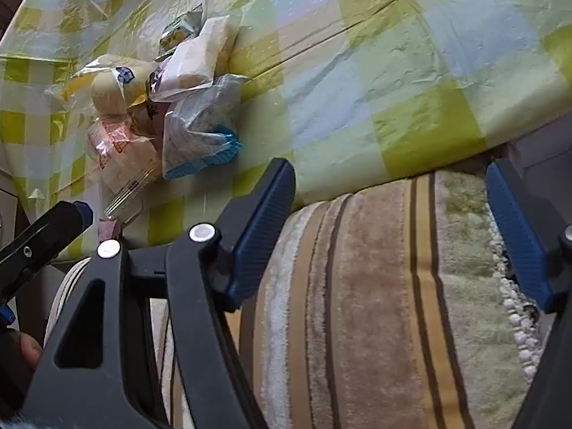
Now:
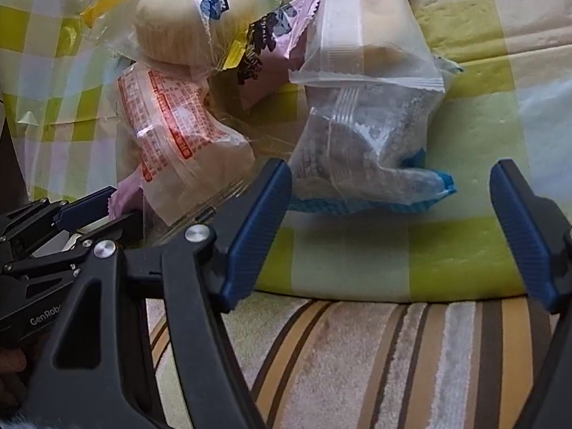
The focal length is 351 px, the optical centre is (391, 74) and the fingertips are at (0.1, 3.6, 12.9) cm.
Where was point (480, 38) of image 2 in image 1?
[267, 58]
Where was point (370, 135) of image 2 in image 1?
[185, 118]
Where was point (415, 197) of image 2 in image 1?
[216, 149]
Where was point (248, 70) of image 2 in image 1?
[151, 109]
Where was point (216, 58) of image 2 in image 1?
[127, 103]
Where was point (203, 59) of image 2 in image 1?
[126, 107]
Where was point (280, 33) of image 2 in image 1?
[153, 82]
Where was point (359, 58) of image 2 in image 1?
[178, 82]
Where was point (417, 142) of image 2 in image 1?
[216, 120]
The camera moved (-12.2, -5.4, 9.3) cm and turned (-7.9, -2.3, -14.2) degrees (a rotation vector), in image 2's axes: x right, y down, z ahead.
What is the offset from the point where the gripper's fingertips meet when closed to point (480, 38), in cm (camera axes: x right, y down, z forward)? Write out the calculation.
Same point in image 1: (267, 58)
Lens distortion: small
With the camera's turn undone = (267, 58) rotated by (7.9, 2.3, 14.2) degrees = (294, -19)
Disparity in x = 294 - 480 = -186 px
Pixels from centre = 294 - 391 = -97 px
Depth = (focal length * move right - pixels from centre * move ahead) / disparity = (351 * (-12.2) - (-97) * 9.3) / (-186) = (-4282.2 - (-902.1)) / (-186) = -3380.1 / (-186) = 18.2 cm
Right of the camera = (x - centre x) * depth / focal length = (480 - 391) * 18.2 / 351 = 4.6 cm
Down from the camera = (y - centre y) * depth / focal length = (38 - 74) * 18.2 / 351 = -1.9 cm
From the fingertips = (right, down, depth) - fingertips = (4.6, -1.9, 18.2) - (0.1, 3.6, 12.9) = (4.5, -5.5, 5.3) cm
Between the fingers? no
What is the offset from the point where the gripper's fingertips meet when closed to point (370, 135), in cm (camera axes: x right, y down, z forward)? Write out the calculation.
Same point in image 1: (185, 118)
Lens distortion: too large to triangulate
Depth ~ 11.9 cm
Right of the camera = (x - centre x) * depth / focal length = (370 - 391) * 11.9 / 351 = -0.7 cm
Down from the camera = (y - centre y) * depth / focal length = (135 - 74) * 11.9 / 351 = 2.1 cm
From the fingertips = (right, down, depth) - fingertips = (-0.7, 2.1, 11.9) - (0.1, 3.6, 12.9) = (-0.8, -1.5, -1.0) cm
Between the fingers? maybe
